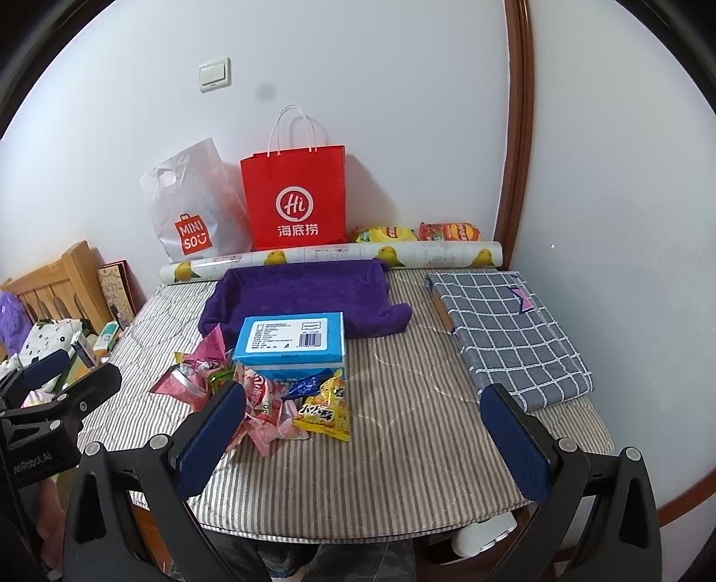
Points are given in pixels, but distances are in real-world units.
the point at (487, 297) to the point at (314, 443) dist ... 40.9 centimeters
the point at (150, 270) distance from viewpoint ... 73.1 centimeters
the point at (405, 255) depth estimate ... 60.7 centimeters
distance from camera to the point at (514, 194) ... 65.4 centimeters
